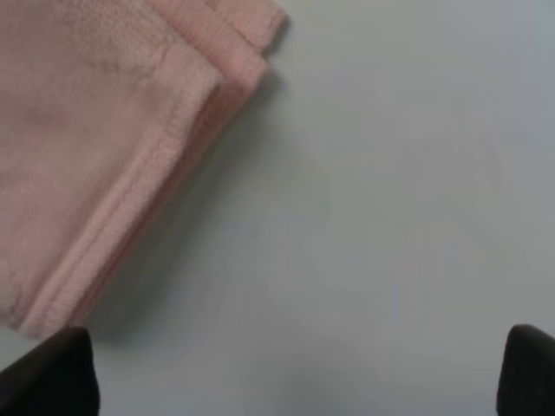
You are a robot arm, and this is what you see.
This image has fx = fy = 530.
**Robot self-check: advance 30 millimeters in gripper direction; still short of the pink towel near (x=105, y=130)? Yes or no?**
yes

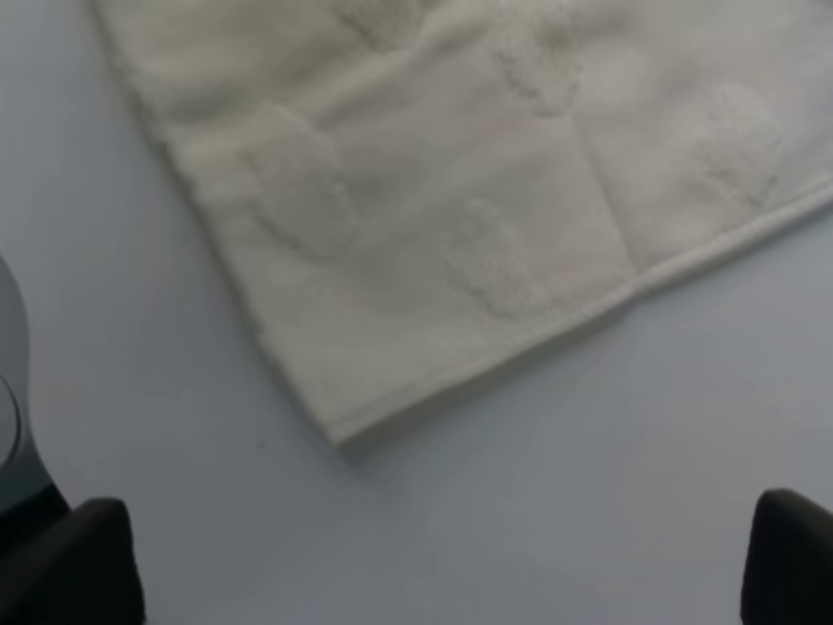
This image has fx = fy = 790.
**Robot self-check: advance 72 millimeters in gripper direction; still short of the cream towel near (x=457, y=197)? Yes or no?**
yes

